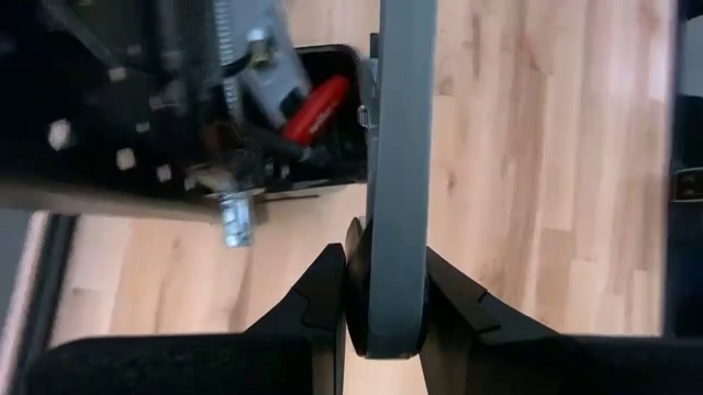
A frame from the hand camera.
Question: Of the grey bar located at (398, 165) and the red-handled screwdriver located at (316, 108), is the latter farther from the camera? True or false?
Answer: true

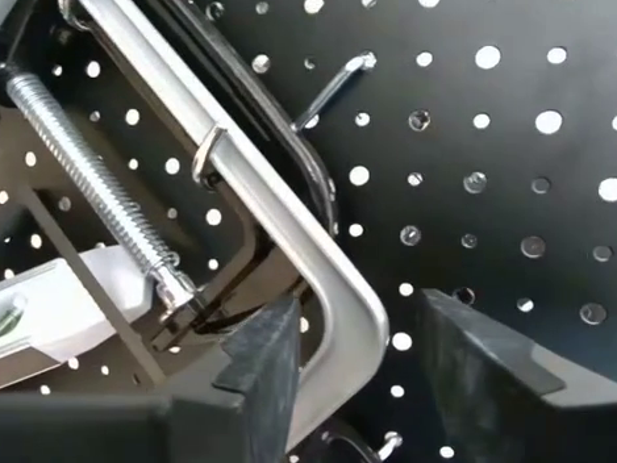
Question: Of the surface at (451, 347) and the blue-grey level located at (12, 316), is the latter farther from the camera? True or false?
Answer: true

